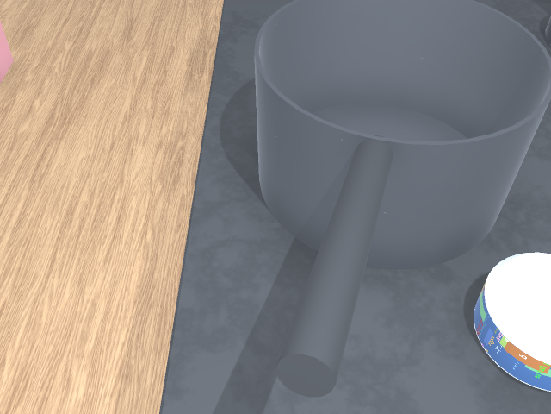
Camera distance of the pot at (x=392, y=95)?
=> Roughly 0.543 m.
Which one's nearer, the spot at (x=483, y=30) or the spot at (x=149, y=202)?
=> It's the spot at (x=483, y=30).
I'd like the distance from the camera to the spot at (x=323, y=262).
=> Approximately 0.252 m.
Range to the spot at (x=392, y=81)?
=> Somewhere near 0.534 m.
Camera-to-spot at (x=263, y=180) range?
=> Roughly 0.453 m.
distance from camera to the spot at (x=172, y=16)?
=> The spot at (x=172, y=16) sits about 2.074 m away.
how far is the spot at (x=525, y=277) from the pot at (x=392, y=95) in real life
=> Approximately 0.228 m.
